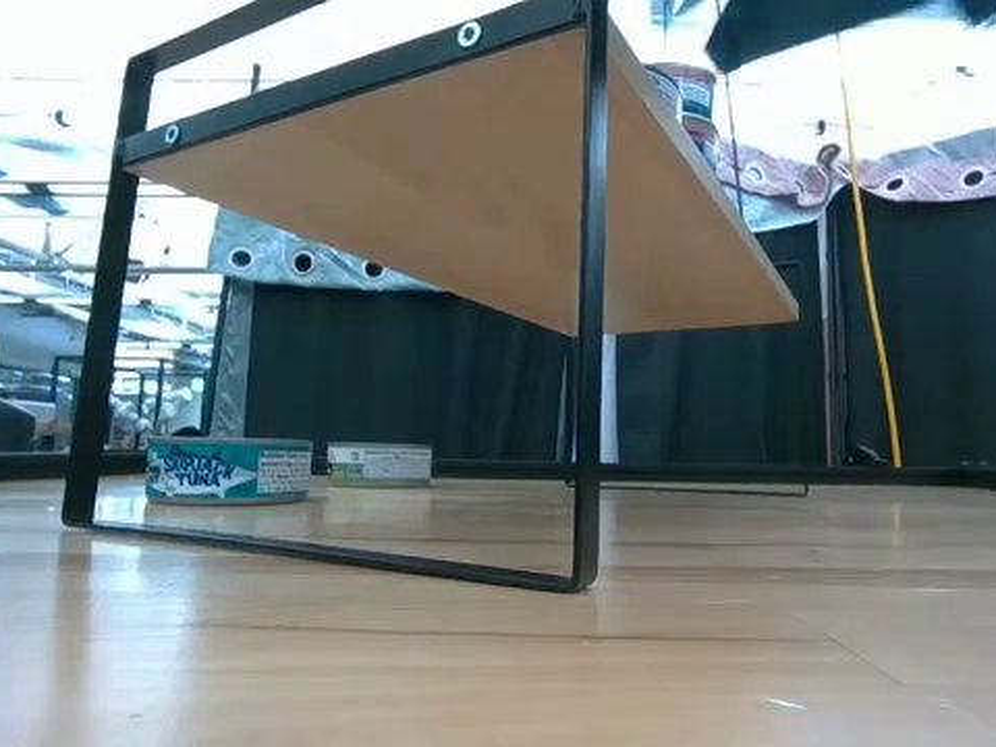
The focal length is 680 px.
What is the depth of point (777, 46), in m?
0.261
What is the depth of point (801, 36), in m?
0.256
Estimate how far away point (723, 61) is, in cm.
26.7
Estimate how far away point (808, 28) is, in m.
0.254
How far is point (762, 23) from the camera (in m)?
0.250
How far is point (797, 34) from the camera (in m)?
0.256
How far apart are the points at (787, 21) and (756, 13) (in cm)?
1.4
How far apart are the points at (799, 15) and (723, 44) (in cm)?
3.4
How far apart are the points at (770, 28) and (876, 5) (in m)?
0.037
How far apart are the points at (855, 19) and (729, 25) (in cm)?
4.6
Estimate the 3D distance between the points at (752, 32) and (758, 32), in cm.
0.3
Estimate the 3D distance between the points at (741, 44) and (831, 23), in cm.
3.2
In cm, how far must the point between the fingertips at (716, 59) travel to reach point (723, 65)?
0.8
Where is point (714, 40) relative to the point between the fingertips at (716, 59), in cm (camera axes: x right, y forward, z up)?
-0.3, -0.7, 0.4
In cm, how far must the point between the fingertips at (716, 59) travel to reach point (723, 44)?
0.9
